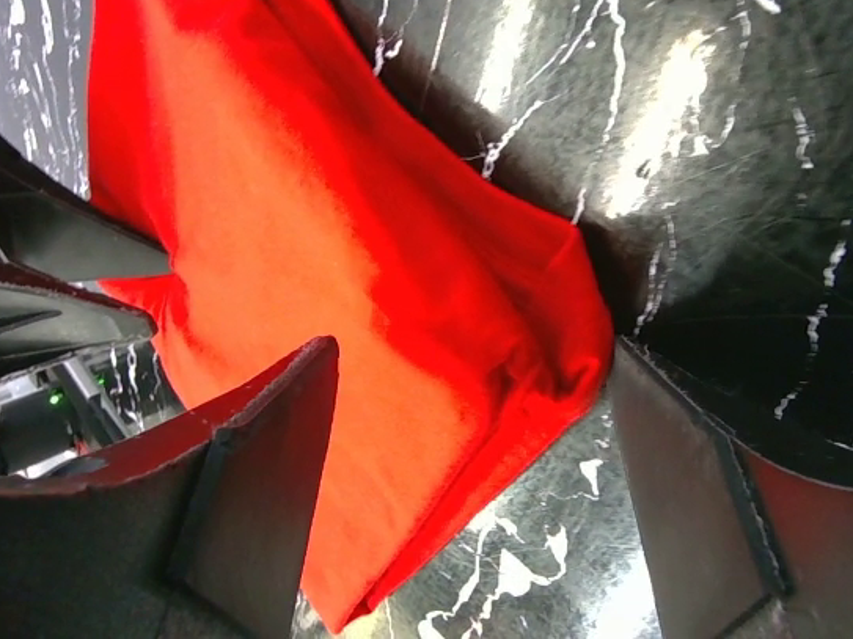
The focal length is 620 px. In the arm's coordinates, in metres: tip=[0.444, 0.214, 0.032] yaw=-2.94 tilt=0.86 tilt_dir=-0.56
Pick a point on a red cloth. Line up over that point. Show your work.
Red cloth: pixel (310, 214)
Where the gripper would land: (475, 347)
Gap right in the image ≈ -0.055 m
Gap up in the image ≈ 0.027 m
Image right, in the arm's axes = (cos(yaw), sin(yaw)) = (cos(-2.94), sin(-2.94)) = (-0.980, -0.200)
Image up, in the arm's axes = (-sin(yaw), cos(yaw)) = (0.200, -0.980)
Move = gap right × image right + gap up × image up = -0.055 × (-0.980, -0.200) + 0.027 × (0.200, -0.980) = (0.059, -0.015) m
Target = tip + move = (0.444, 0.214) + (0.059, -0.015) = (0.503, 0.199) m
Length of the move = √(0.059² + (-0.015)²) = 0.061 m
Lined up before the move (within 0.02 m)? 0.061 ≥ 0.02, so no
